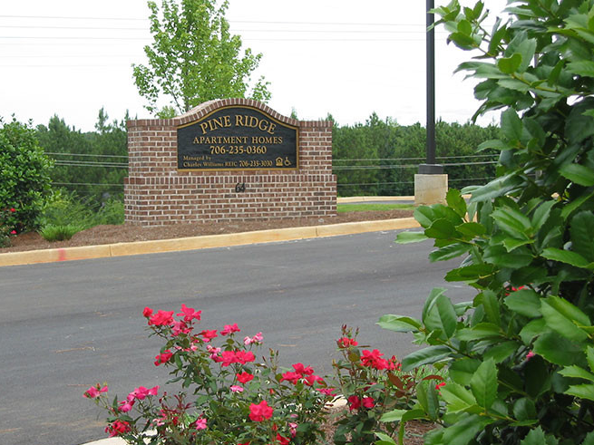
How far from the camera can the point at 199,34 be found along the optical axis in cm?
2892

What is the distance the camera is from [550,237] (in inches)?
55.5

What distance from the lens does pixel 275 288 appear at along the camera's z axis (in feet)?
31.3

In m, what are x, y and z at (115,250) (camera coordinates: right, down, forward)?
(-3.23, 0.50, 13.20)

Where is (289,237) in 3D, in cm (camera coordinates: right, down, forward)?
(-15, 29, 1483)

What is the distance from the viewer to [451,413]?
58.1 inches

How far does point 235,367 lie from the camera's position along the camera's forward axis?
317 centimetres

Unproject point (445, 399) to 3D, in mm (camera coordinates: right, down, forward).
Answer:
(266, 317, 1343)

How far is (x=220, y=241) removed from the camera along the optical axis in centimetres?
1405

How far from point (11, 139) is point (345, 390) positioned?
14294 millimetres

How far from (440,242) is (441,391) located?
0.34m

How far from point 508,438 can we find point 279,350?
504 cm

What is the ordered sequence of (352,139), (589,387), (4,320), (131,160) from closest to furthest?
1. (589,387)
2. (4,320)
3. (131,160)
4. (352,139)

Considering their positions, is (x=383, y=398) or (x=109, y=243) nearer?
(x=383, y=398)

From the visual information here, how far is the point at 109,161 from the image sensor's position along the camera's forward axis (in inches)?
1245

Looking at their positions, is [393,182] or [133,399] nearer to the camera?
[133,399]

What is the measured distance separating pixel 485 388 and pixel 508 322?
0.23 metres

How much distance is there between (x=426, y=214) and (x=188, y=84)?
90.9 ft

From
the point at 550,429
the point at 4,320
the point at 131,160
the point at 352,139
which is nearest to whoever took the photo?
the point at 550,429

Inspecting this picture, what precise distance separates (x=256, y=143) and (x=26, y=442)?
1279cm

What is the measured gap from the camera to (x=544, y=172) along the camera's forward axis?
157 cm

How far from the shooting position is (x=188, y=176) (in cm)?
1625
